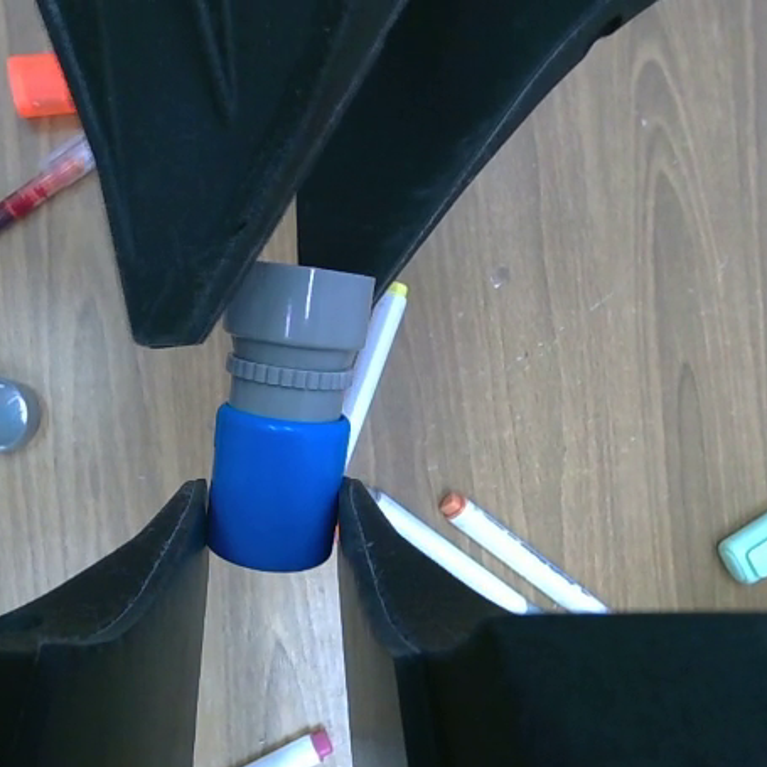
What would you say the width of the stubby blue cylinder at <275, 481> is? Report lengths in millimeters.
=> Around 25mm, I'd say.
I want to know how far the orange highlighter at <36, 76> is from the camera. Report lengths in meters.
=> It's roughly 0.281m from the lens.
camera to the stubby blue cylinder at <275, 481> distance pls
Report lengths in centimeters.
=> About 12.5cm from the camera.
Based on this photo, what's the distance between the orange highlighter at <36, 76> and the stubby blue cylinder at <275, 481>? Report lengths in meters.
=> 0.246m or so.
